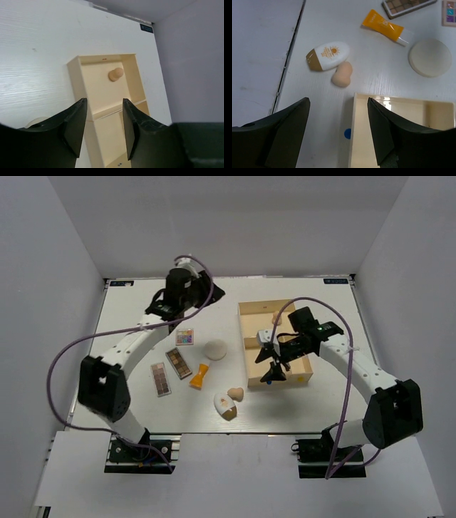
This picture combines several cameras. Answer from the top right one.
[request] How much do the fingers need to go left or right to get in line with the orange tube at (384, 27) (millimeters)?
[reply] Right 95 millimeters.
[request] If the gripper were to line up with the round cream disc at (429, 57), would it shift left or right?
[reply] Right.
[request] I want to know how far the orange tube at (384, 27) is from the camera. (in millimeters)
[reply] Approx. 303 millimeters.
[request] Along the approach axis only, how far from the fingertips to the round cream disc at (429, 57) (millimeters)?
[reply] Approx. 162 millimeters.
